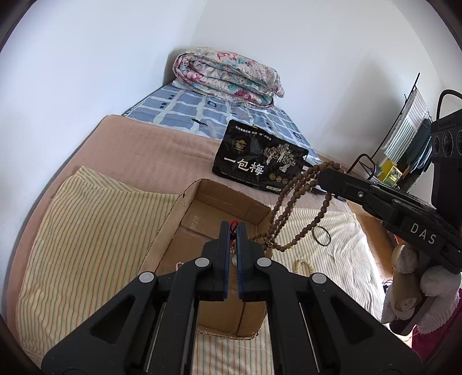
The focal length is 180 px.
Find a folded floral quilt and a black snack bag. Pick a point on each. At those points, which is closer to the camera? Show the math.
Folded floral quilt: at (228, 75), depth: about 97.8 cm
Black snack bag: at (260, 161), depth: about 46.6 cm
Depths: 46.6 < 97.8
Answer: black snack bag
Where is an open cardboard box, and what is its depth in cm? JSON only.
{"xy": [185, 208], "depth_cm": 33.6}
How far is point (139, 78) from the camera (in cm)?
60.7
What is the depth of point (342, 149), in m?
1.904
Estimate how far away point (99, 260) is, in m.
0.206
